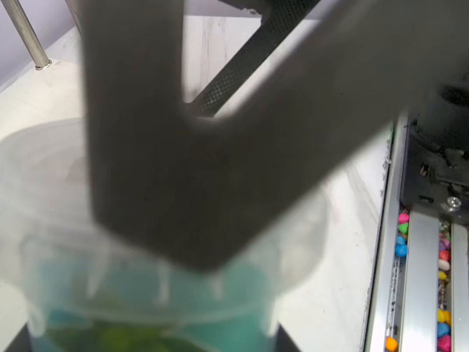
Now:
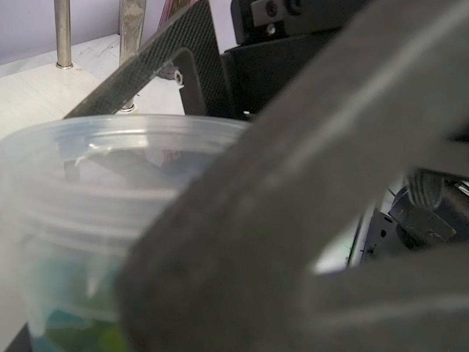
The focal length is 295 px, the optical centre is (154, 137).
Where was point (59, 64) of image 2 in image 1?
[38, 66]
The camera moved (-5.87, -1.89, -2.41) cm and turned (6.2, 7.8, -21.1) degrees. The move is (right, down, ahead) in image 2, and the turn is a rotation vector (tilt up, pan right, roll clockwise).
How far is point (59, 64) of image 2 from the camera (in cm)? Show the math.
In image 1: (38, 66)
Lens distortion: small, but non-square pixels can throw off triangulation
Estimated depth ~ 53.6 cm
